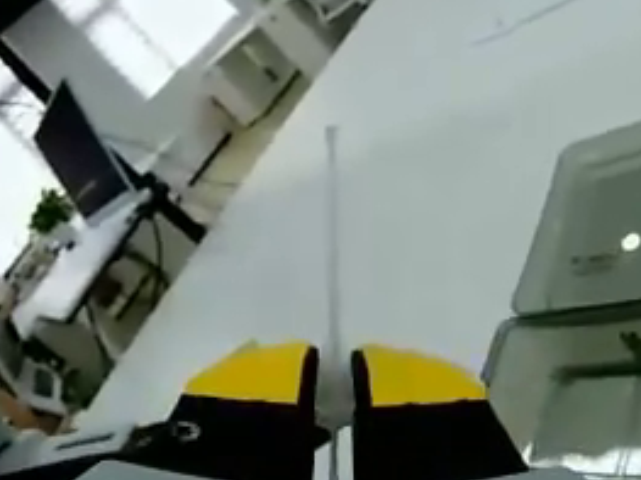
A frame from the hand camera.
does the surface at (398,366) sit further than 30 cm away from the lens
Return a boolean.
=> false
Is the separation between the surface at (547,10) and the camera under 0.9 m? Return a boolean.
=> true
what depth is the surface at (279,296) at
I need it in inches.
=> 19.6 in
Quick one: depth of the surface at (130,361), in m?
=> 0.677 m
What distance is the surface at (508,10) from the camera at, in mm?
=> 523 mm
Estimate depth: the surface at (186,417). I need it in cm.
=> 8.6 cm
